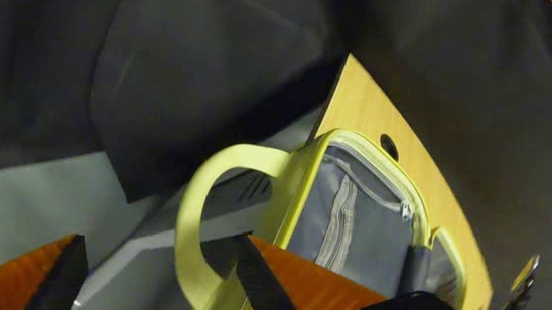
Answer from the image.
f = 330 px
Prompt: Tell me if the point at (13, 297) is farther away than the point at (190, 165).
Response: No.

Prompt: Guess how far the point at (56, 282) is from the lens. Give it in mm. No need to be exact.
Response: 91

Prompt: What's the camera's distance to the point at (1, 282) in mm? No need to be exact.
Response: 76

Prompt: camera to the point at (398, 177) distance pls
Give it in mm. No need to be exact.
Response: 379

Prompt: In this picture, how far from the camera is the point at (25, 274) in mm? No need to be exact.
Response: 87

